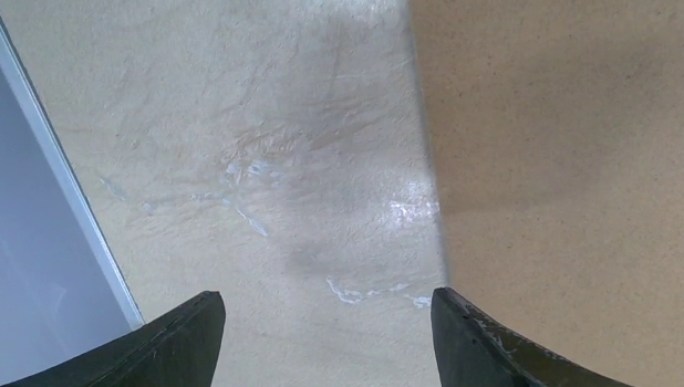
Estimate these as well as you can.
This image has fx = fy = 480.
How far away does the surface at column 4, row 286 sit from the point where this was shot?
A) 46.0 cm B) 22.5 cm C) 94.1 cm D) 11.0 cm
B
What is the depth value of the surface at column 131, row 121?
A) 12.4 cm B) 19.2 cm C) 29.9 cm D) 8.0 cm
B
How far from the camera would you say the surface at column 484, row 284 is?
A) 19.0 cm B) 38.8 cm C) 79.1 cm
A
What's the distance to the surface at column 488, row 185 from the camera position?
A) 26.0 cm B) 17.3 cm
B
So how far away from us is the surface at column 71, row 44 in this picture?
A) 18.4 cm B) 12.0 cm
A
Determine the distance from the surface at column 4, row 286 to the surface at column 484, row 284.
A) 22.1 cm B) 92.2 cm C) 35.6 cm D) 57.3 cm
A
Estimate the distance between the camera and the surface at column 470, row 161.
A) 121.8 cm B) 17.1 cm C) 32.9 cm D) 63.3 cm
B
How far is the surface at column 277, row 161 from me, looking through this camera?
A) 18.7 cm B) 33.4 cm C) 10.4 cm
A
